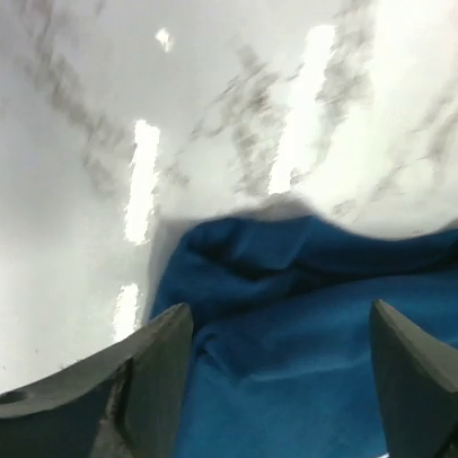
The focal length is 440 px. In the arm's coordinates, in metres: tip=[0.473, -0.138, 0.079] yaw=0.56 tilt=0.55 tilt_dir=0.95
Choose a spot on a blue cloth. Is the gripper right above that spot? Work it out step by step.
Blue cloth: at (333, 319)
Where the gripper would land: (213, 223)
Gap right in the image ≈ 0.040 m
Gap up in the image ≈ -0.047 m
Image right, in the arm's axes = (cos(yaw), sin(yaw)) = (cos(0.56), sin(0.56)) = (0.847, 0.531)
Image up, in the arm's axes = (-sin(yaw), cos(yaw)) = (-0.531, 0.847)
Move = gap right × image right + gap up × image up = 0.040 × (0.847, 0.531) + (-0.047) × (-0.531, 0.847) = (0.059, -0.019) m
Target = tip + move = (0.473, -0.138) + (0.059, -0.019) = (0.532, -0.157) m
Length of the move = √(0.059² + (-0.019)²) = 0.062 m
Lined up (within 0.02 m)? 0.062 ≥ 0.02, so no
